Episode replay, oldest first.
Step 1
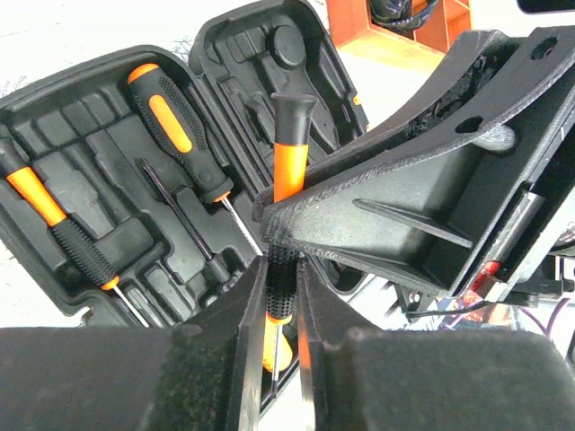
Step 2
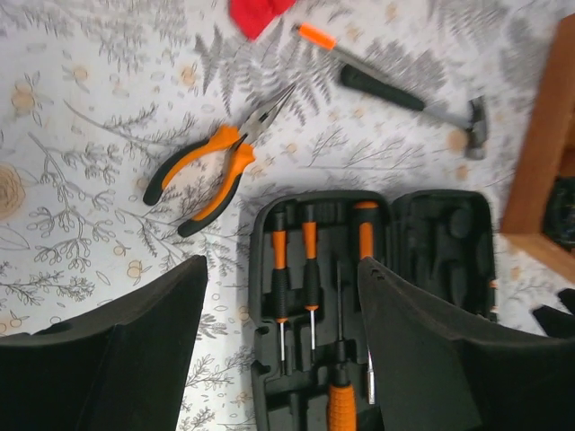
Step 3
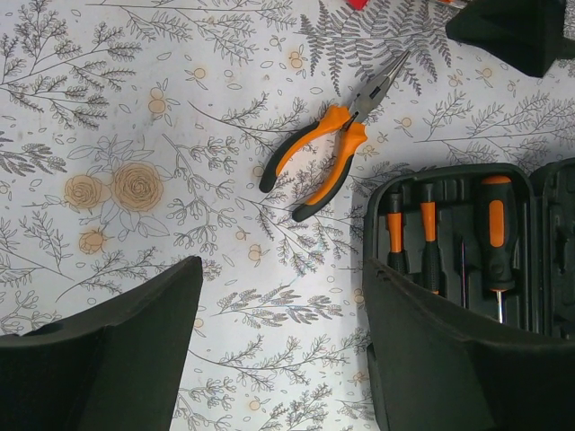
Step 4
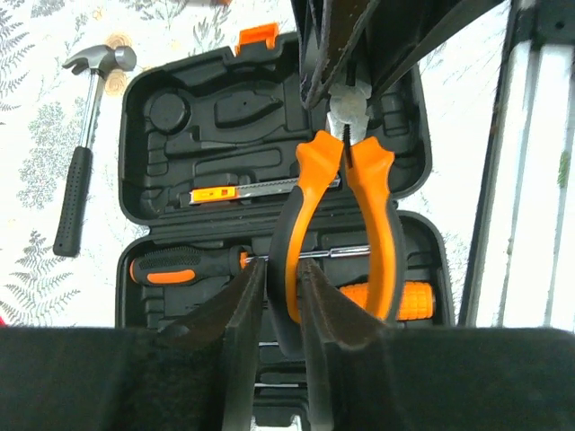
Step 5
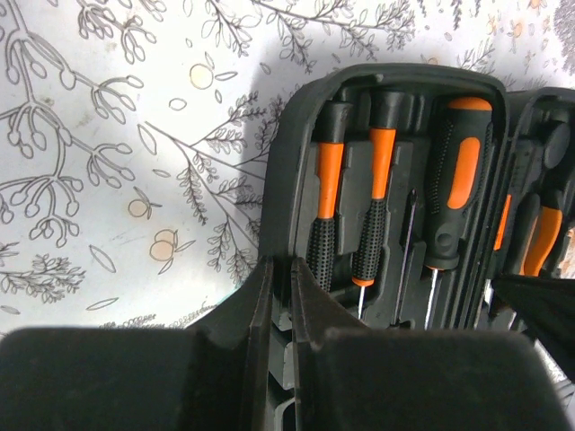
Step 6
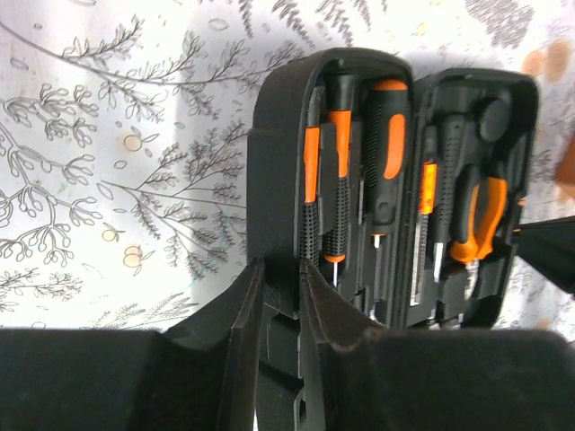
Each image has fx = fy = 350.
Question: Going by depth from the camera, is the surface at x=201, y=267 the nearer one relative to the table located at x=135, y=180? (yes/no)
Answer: No

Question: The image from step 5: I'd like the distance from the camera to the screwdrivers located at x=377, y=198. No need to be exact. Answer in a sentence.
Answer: The camera is 0.16m from the screwdrivers located at x=377, y=198.

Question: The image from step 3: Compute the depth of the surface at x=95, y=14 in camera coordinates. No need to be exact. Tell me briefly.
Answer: Roughly 0.26m.

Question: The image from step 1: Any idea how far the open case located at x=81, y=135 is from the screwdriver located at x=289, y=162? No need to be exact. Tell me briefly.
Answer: Somewhere around 0.16m.

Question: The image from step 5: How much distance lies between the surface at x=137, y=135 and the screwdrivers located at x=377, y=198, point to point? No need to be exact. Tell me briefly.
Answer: Estimated: 0.10m.

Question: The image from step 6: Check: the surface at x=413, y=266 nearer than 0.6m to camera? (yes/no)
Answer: Yes

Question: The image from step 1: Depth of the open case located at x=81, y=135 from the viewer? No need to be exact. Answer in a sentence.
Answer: Its depth is about 0.21m.

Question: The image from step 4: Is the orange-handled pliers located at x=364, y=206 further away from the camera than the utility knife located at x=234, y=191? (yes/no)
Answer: No

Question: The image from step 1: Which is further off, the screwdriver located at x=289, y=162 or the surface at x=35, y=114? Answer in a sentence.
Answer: The more distant is the surface at x=35, y=114.

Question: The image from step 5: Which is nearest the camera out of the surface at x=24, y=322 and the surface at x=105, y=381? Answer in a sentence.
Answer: The surface at x=105, y=381 is closest.

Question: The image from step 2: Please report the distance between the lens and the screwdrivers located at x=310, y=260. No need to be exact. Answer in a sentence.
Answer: The depth is 0.31m.

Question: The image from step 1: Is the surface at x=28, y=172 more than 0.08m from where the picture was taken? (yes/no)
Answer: Yes

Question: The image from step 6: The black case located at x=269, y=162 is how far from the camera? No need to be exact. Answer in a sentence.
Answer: Its depth is about 0.15m.

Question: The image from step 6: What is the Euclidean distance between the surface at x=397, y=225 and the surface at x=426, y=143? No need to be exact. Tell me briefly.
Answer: ~0.06m

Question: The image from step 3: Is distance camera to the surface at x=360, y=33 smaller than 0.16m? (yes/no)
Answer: No

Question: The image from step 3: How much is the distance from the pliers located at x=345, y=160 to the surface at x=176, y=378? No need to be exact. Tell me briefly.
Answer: Roughly 0.21m in a straight line.

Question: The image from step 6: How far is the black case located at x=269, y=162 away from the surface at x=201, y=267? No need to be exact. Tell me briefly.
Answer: Just about 0.11m.

